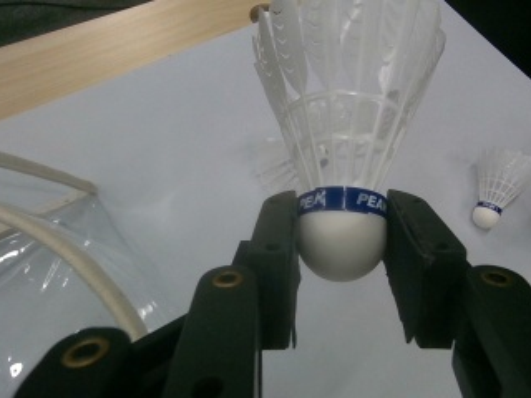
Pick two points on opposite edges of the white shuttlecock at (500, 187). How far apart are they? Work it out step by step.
Actual size: about 4.5 cm
Endpoints: (479, 170), (513, 198)
Apparent size = sqrt((513 - 479)^2 + (198 - 170)^2) = 44 px
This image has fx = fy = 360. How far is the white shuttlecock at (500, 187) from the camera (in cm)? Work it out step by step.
Depth = focal length * actual size / apparent size = 360 * 4.5 / 44 = 36.8 cm
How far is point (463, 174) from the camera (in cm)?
40.8
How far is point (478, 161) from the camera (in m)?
0.420
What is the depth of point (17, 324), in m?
0.263
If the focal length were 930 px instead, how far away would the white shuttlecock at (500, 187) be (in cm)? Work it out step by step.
Depth = focal length * actual size / apparent size = 930 * 4.5 / 44 = 95.1 cm
